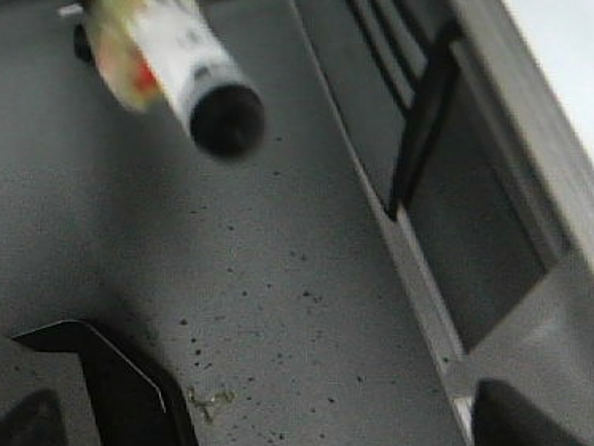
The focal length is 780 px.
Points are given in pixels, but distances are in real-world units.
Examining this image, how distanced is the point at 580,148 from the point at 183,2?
0.187 meters

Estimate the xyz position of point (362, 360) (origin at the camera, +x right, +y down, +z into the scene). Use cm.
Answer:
(9.1, 19.3, 109.3)

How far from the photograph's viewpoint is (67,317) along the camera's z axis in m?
1.127

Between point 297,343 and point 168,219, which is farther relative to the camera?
point 168,219

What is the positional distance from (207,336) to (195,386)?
7.3 cm

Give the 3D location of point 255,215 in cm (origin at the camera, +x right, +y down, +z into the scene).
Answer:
(-6.4, -1.1, 119.5)

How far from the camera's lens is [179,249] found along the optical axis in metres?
1.173

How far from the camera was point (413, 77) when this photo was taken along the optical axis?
1.714ft

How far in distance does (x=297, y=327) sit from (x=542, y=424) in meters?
1.028

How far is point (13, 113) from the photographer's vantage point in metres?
1.256

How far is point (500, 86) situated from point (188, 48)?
196 mm

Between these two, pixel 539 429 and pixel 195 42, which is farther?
pixel 195 42

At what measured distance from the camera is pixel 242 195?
121.0 cm

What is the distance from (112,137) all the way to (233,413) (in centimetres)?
48.3

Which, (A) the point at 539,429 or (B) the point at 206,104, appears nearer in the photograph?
(A) the point at 539,429

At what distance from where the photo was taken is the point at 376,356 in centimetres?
109.6

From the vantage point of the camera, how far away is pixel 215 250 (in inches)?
46.15

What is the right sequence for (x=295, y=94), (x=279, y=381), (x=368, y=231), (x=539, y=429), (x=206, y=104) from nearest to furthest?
(x=539, y=429) → (x=206, y=104) → (x=279, y=381) → (x=368, y=231) → (x=295, y=94)

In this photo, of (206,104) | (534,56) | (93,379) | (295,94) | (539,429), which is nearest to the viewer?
(539,429)

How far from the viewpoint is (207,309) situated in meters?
1.133

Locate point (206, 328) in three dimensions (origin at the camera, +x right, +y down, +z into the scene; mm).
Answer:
(-131, 153, 1120)

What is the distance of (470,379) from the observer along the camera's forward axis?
616 mm

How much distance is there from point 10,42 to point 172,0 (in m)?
1.255
